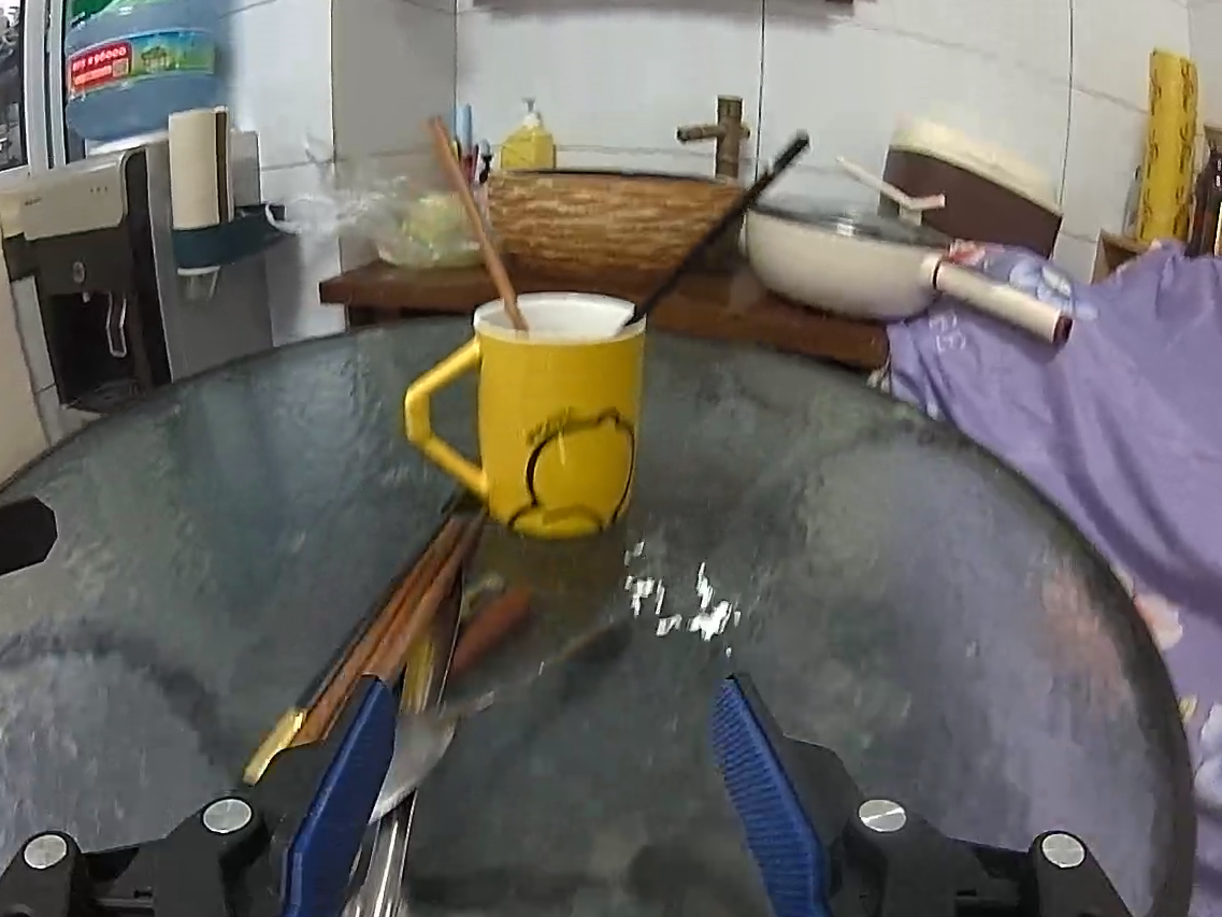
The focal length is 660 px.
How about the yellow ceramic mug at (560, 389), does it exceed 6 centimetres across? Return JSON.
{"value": true}
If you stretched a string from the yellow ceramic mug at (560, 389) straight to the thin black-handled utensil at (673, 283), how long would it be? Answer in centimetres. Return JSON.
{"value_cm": 7}
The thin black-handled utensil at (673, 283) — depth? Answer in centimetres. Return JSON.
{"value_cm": 30}
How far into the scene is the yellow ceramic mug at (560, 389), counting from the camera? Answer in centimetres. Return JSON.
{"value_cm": 30}
